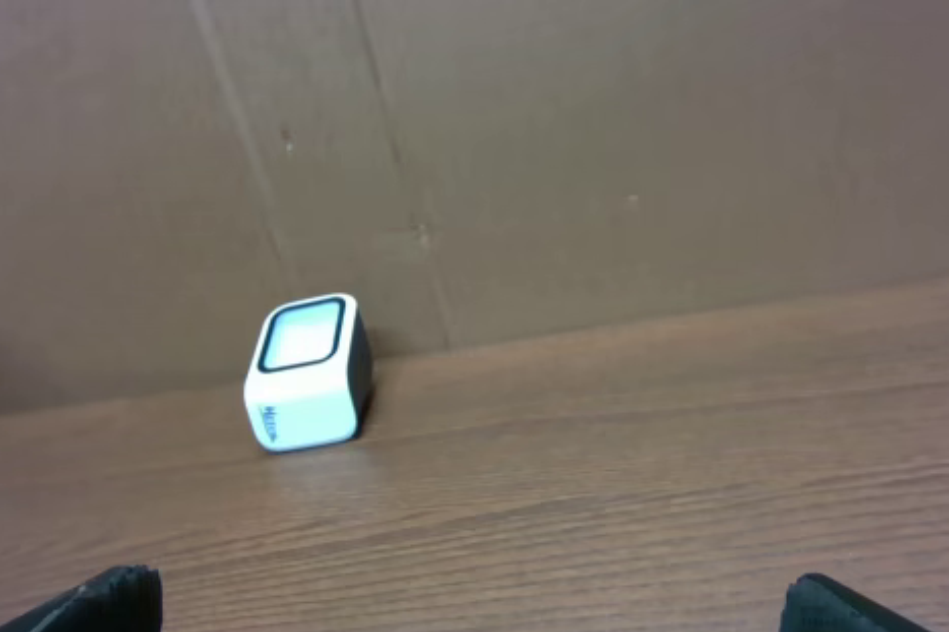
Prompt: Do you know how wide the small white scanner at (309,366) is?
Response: The width across the small white scanner at (309,366) works out to 10.6 centimeters.

